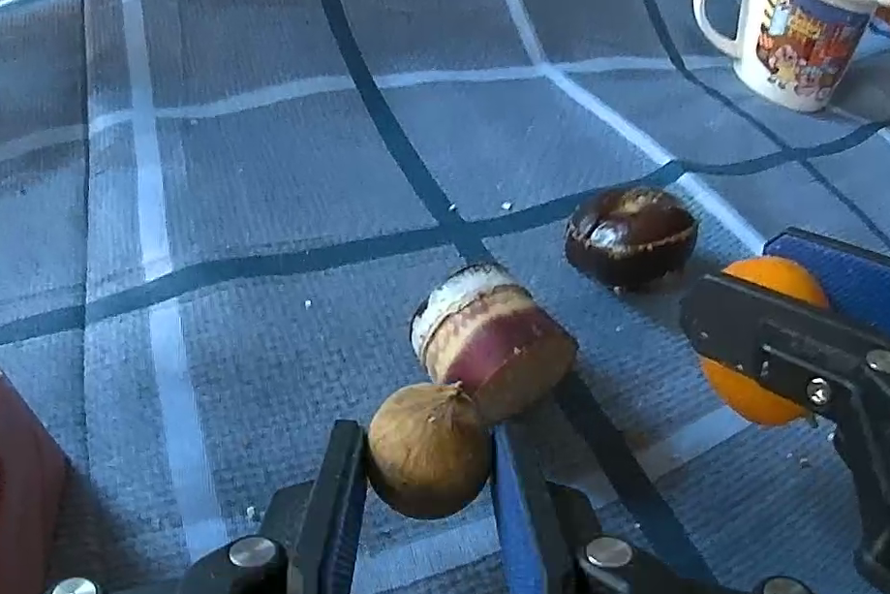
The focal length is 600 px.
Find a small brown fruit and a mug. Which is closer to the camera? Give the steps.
Small brown fruit: pixel (429, 449), depth ≈ 10.7 cm
Mug: pixel (806, 3), depth ≈ 26.5 cm
Compare the depths: 10.7 < 26.5
Answer: small brown fruit
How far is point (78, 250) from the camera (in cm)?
19.4
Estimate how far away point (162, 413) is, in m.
0.148
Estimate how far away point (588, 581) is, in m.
0.074
